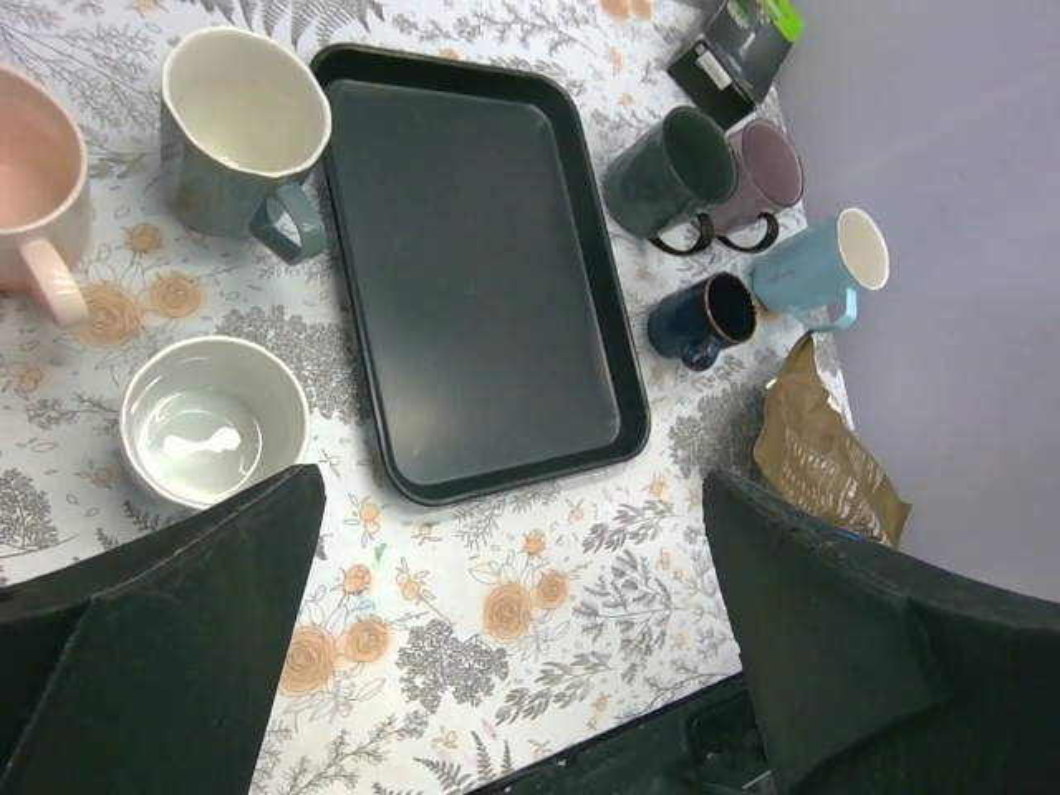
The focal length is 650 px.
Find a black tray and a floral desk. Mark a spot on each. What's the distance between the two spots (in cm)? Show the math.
Black tray: pixel (479, 280), depth: about 51.7 cm
Floral desk: pixel (497, 613), depth: about 47.2 cm
Offset in the image plane: about 25.0 cm
Depth offset = 51.7 - 47.2 = 4.5 cm
Distance = sqrt(offset in the image plane^2 + depth offset^2) = sqrt(25.0^2 + 4.5^2) = 25.4 cm
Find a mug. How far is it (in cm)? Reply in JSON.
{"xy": [214, 418], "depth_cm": 39.7}
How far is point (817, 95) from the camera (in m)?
0.790
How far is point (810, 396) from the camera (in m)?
0.620
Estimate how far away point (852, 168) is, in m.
0.762
